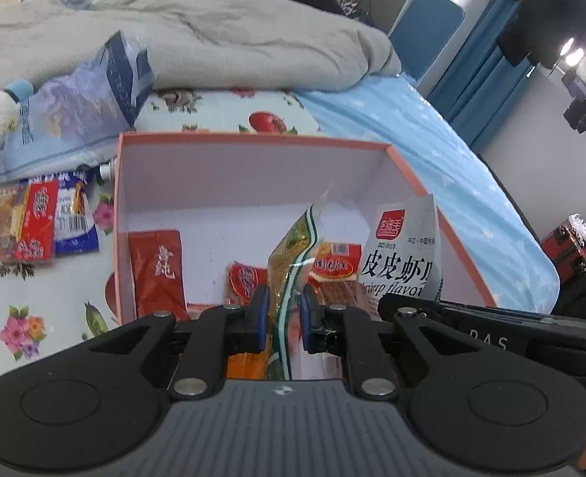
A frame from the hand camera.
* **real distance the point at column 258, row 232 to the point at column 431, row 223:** 23.9 centimeters.
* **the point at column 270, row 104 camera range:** 55.5 centimeters.
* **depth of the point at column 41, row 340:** 22.3 centimeters.
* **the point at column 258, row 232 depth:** 39.3 centimeters.
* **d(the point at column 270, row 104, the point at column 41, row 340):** 52.3 centimeters.
